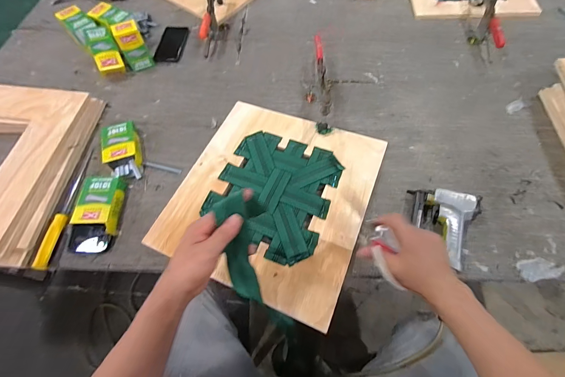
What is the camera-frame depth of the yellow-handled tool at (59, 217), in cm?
66.1
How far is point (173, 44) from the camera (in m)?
0.953
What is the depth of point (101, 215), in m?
0.633
